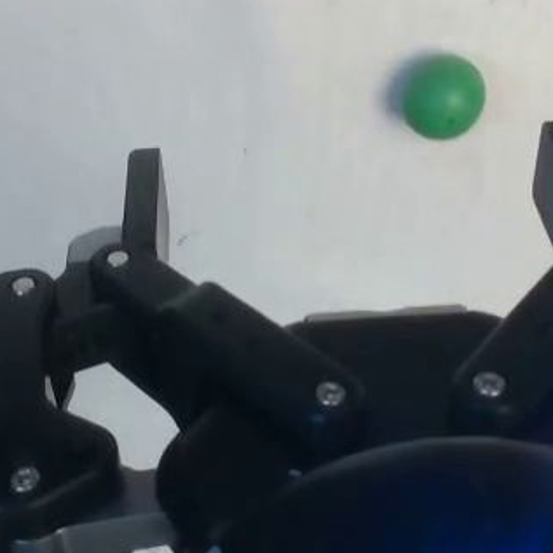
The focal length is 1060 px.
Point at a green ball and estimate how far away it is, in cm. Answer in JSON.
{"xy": [442, 93], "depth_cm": 54.3}
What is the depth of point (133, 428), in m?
0.754
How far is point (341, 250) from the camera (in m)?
0.650
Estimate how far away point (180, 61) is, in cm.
57.3
